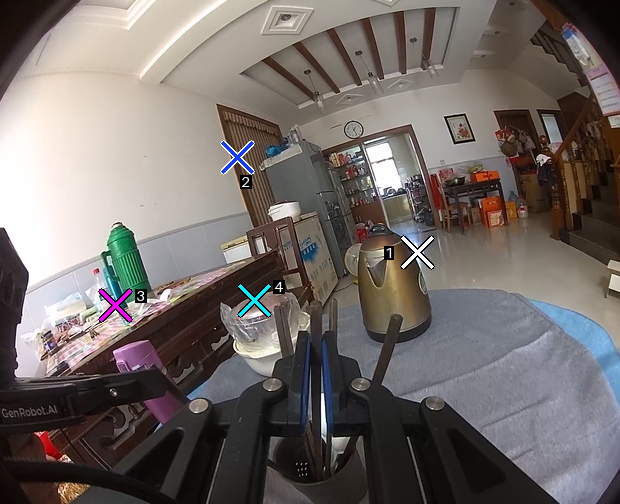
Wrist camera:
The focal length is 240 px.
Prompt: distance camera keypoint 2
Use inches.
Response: 103

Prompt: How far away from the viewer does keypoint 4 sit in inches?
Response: 20

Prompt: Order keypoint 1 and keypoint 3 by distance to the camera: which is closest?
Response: keypoint 3

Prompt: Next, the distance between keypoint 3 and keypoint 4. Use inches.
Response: 27

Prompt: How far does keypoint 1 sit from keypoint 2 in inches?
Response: 104

